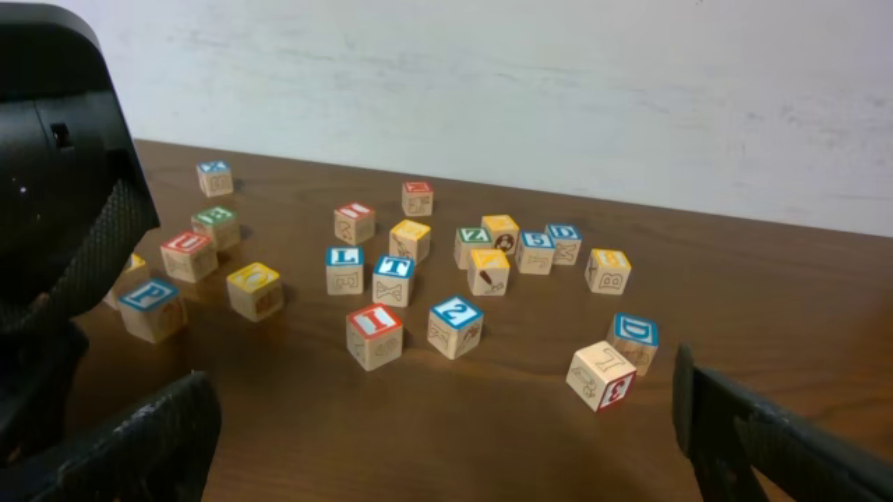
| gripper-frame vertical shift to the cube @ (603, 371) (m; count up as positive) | -0.126 |
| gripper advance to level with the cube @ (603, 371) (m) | 0.166 |
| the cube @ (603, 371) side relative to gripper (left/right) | right |
